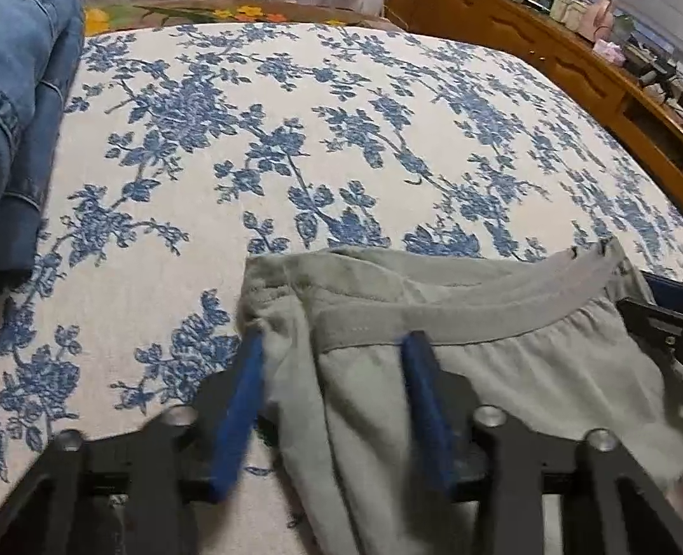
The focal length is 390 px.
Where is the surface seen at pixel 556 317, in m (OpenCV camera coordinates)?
(0.095, 0.019, 0.153)

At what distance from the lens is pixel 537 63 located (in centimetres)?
120.4

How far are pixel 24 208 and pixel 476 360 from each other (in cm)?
17.8

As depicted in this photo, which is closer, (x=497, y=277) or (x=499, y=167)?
(x=497, y=277)

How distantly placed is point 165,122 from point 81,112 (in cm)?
5.7

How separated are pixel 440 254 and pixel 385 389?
3.29 inches

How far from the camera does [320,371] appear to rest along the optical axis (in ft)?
0.39

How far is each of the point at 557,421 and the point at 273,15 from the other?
1316 millimetres

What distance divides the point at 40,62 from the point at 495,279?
8.34 inches

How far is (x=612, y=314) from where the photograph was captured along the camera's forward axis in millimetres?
162

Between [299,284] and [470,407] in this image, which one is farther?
[299,284]

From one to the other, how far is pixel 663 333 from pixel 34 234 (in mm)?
292

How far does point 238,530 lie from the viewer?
9.3 centimetres

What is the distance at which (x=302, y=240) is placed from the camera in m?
0.16

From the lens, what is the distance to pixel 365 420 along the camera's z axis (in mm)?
107

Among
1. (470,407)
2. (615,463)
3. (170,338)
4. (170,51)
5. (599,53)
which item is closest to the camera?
(615,463)

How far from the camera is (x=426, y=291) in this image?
14.6cm

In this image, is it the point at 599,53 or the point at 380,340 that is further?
the point at 599,53

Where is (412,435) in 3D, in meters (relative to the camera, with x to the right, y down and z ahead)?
(0.020, 0.045, 0.104)

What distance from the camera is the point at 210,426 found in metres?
0.07

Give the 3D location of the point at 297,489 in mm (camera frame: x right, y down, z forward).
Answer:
(-13, 62, 102)

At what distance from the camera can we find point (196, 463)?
6.7 centimetres

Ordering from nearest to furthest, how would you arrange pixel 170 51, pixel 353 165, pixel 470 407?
pixel 470 407
pixel 353 165
pixel 170 51
